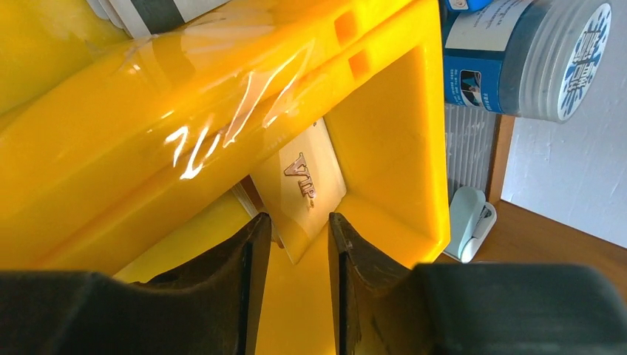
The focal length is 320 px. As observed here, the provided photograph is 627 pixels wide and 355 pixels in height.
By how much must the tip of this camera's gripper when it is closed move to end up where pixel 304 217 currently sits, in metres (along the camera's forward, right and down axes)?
(0.020, 0.003, 0.002)

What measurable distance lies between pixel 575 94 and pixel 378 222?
0.13m

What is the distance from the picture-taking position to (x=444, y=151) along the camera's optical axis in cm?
12.6

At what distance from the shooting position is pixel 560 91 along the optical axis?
6.18 inches

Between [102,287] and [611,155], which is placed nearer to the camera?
[102,287]

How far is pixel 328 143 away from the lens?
0.552 feet

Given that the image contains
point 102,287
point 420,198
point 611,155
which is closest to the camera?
point 102,287

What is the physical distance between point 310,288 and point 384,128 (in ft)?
0.29

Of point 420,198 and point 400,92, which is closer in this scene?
point 400,92

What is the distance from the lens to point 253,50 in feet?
0.23

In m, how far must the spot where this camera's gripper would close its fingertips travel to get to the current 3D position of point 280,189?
0.02

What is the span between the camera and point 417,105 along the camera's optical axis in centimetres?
10.9

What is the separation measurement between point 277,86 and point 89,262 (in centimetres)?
5.5

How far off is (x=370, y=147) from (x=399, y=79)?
4.3cm

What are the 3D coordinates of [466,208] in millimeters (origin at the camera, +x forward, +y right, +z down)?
(280, 133, 25)

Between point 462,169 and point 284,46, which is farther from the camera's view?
point 462,169

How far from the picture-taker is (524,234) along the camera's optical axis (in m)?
0.31

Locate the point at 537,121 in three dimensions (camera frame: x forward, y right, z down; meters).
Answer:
(0.364, 0.256, -0.068)

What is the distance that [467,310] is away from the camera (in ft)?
0.10

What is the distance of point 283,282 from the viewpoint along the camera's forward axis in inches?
6.67

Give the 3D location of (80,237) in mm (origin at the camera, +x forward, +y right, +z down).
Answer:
(65, -48, 11)

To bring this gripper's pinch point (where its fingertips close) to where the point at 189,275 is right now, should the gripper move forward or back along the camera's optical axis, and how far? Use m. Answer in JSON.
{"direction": "back", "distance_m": 0.075}

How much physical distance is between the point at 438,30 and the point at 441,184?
0.06 m

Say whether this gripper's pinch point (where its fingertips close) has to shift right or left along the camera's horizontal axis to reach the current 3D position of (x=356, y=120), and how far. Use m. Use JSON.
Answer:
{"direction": "right", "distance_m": 0.026}

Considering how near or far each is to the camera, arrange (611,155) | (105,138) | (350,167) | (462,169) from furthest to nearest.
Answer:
1. (611,155)
2. (462,169)
3. (350,167)
4. (105,138)

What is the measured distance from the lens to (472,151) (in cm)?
29.3

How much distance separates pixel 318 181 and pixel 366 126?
0.04 m
